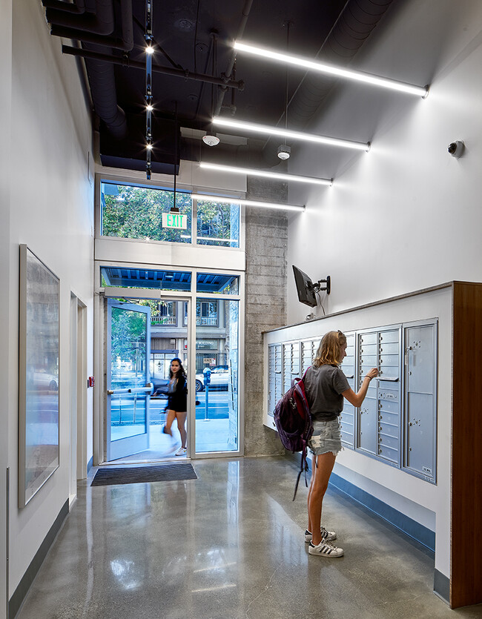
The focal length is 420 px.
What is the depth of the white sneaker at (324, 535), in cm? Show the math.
Edges: (304, 536), (336, 534)
Physical span parallel to the image plane ~ 24.3 cm
Apparent span = sqrt((336 - 304)**2 + (536 - 534)**2) = 32 px
Distance from the camera = focal length * physical span / apparent span = 420 * 24.3 / 32 = 318.9 cm
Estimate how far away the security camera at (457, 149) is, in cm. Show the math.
Edges: (456, 140), (456, 159)
Physical span parallel to the image plane ~ 13.0 cm
Apparent span = 159 - 140 = 19 px
Distance from the camera = focal length * physical span / apparent span = 420 * 13.0 / 19 = 287.4 cm
